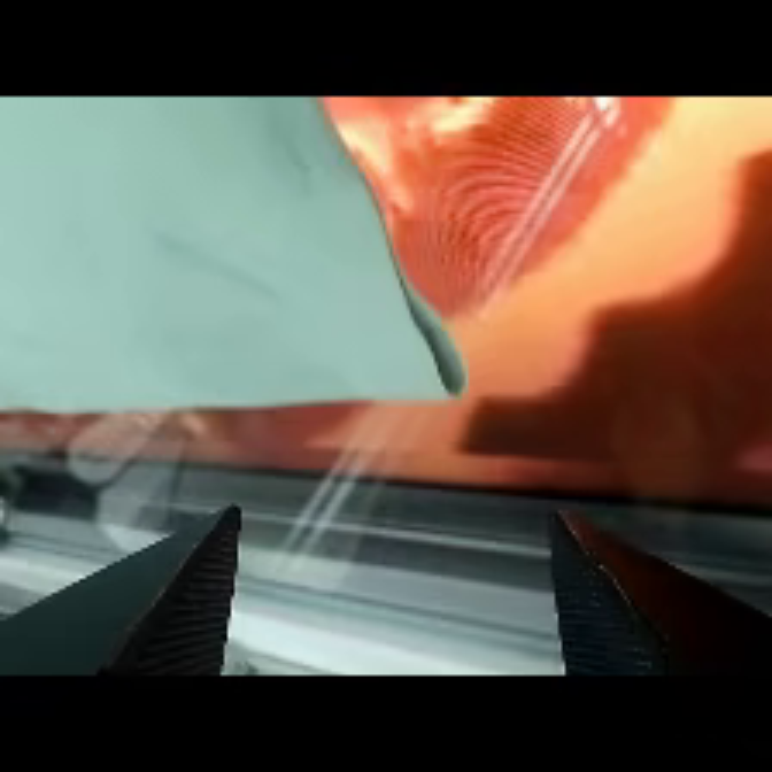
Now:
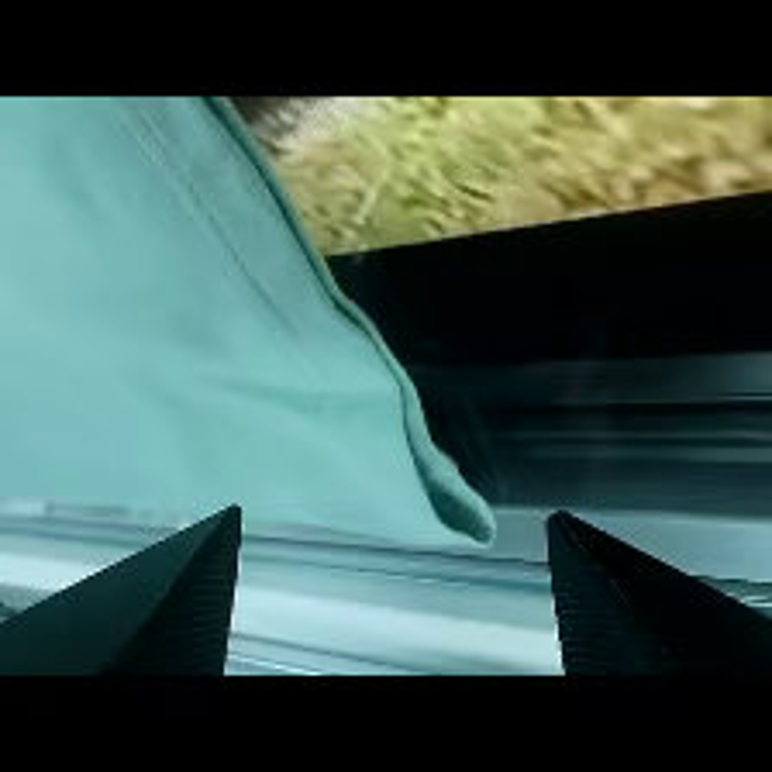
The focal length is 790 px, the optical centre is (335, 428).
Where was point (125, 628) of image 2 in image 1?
on the gripper
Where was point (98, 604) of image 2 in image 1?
on the gripper
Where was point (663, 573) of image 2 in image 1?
on the gripper
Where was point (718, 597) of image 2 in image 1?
on the gripper
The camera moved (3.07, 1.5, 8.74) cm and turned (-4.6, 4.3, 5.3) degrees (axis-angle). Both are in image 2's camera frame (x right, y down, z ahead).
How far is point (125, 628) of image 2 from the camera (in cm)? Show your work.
In image 1: it moves with the camera, so can't triangulate
Estimated depth: about 12.0 cm
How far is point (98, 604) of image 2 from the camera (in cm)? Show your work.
In image 1: it moves with the camera, so can't triangulate
Estimated depth: about 12.4 cm
